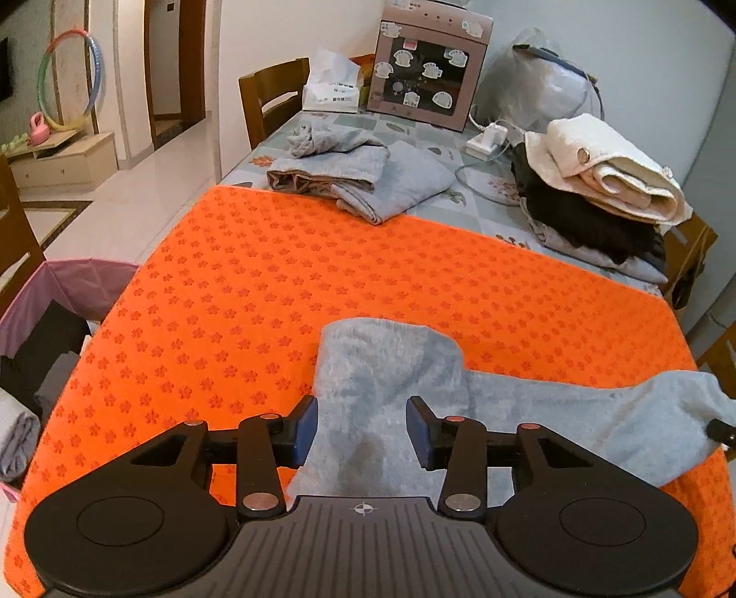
Q1. Which is nearer to the camera, would you say: the spot at pixel (x=461, y=255) or the grey garment near (x=543, y=414)?
A1. grey garment near (x=543, y=414)

Q2. Report the point-to-point distance between the spot at pixel (x=265, y=577) and the orange mat near (x=322, y=276). Answer in inches. Just the number.
A2. 12.7

Q3. Is the spot at pixel (x=462, y=88) set back farther from the camera than the orange mat near (x=322, y=276)? True or false?
A3. True

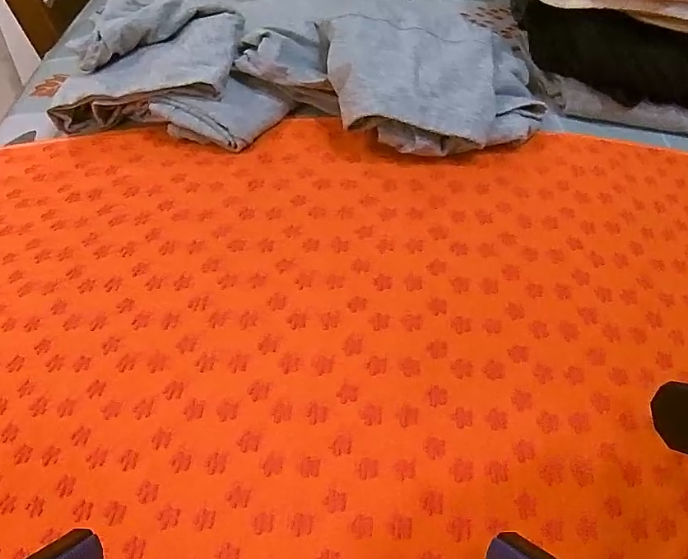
Q4. Which is nearer to the camera, would you say: the crumpled grey garment near (x=299, y=71) or the spot at pixel (x=381, y=253)?
A4. spot at pixel (x=381, y=253)

Q5. Report the point-to-point distance between the crumpled grey garment near (x=299, y=71) and the spot at pixel (x=381, y=253). Answer in inches. Just the number.
A5. 6.6

Q6. Is the orange patterned mat near (x=307, y=351) set back farther from the camera than the spot at pixel (x=445, y=85)? True or false?
A6. False

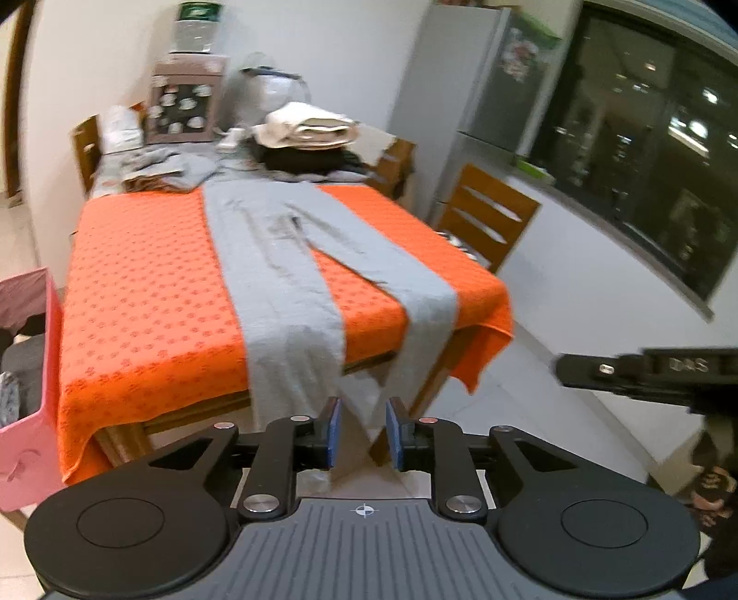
Q7. Which is nearer to the camera, would you say: the spot at pixel (x=346, y=61) or the spot at pixel (x=199, y=46)?
A7. spot at pixel (x=199, y=46)

Q8. Report the point-to-point distance between the fridge near (x=466, y=93) and the spot at pixel (x=574, y=198). Answer in inches. Just the number.
A8. 34.9

Q9. Is the spot at pixel (x=185, y=355) set back farther from the camera than the fridge near (x=466, y=93)? True or false?
A9. False

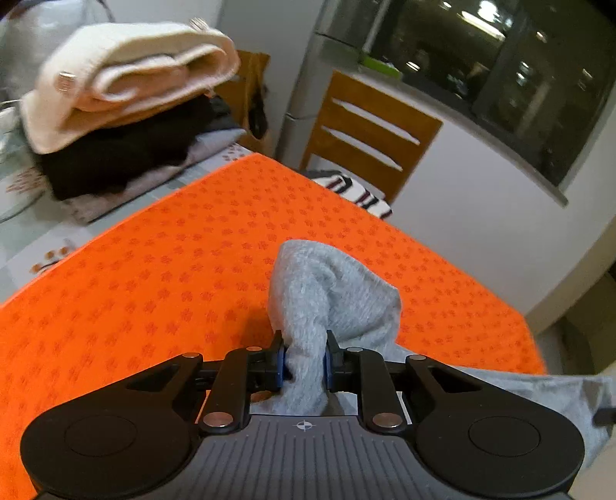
Q10. Which is nearer to the camera, would you say: the striped cloth near (x=358, y=192) or the table near (x=127, y=277)?
A10. table

Q11. Report the point-to-point distance between the striped cloth near (x=358, y=192) and the wooden chair near (x=370, y=135). Answer in inches. Just the number.
A11. 11.9

Q12. Is the spot at pixel (x=141, y=334) set back farther from the camera than the spot at pixel (x=230, y=482)? True or false?
A12. True

